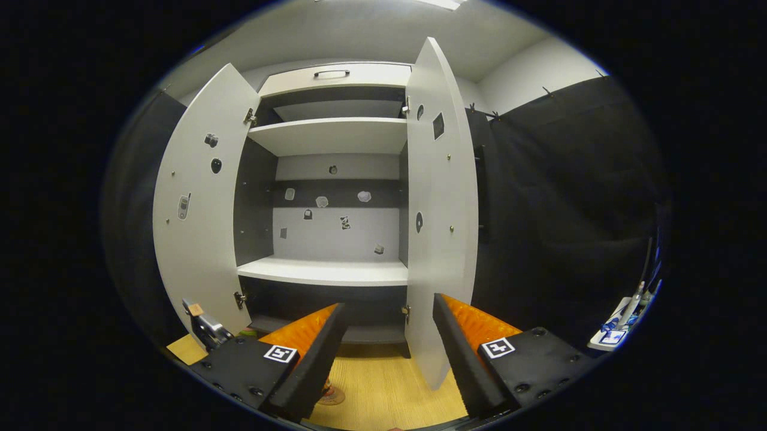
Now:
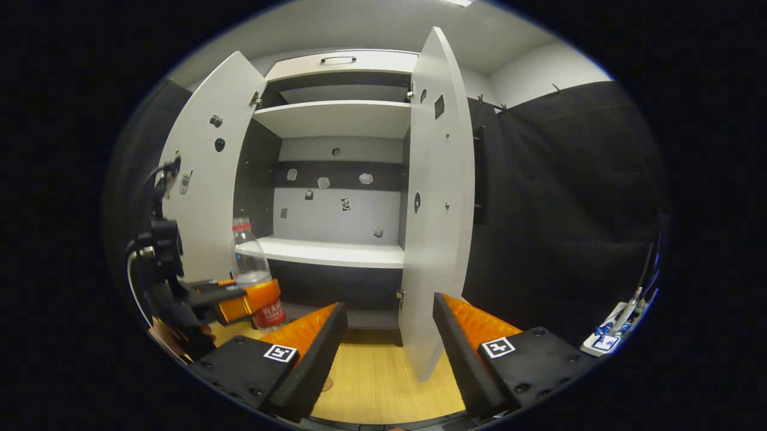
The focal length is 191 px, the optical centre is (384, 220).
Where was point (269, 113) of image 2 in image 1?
[265, 131]
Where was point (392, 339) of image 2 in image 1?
[400, 351]
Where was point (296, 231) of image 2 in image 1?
[297, 251]
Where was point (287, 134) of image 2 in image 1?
[283, 153]
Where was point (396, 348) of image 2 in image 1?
[404, 359]
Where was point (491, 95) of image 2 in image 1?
[481, 102]
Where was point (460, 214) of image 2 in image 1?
[466, 237]
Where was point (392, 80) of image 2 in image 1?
[386, 94]
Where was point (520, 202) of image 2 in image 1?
[517, 209]
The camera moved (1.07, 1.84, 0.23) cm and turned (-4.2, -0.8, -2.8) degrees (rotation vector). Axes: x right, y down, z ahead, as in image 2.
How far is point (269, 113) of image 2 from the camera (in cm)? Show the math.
Match in image 1: (265, 131)
Lens distortion: too large to triangulate
Estimated depth ≈ 41.2 cm
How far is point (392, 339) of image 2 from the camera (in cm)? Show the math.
Match in image 1: (400, 351)
Lens distortion: too large to triangulate
Estimated depth ≈ 56.1 cm
